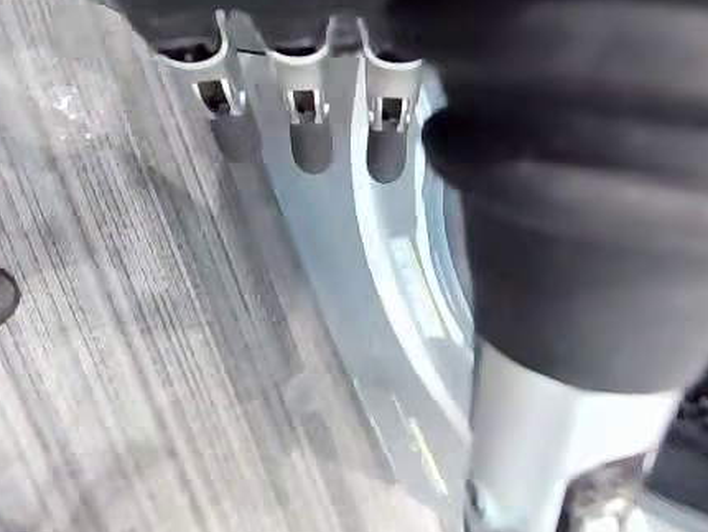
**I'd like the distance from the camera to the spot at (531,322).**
0.067 m or so.

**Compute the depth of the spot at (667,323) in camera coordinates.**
I'd say 0.059 m.

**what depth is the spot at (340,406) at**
About 0.651 m.

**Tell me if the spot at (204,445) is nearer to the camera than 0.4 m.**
no

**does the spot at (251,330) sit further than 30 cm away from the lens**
yes

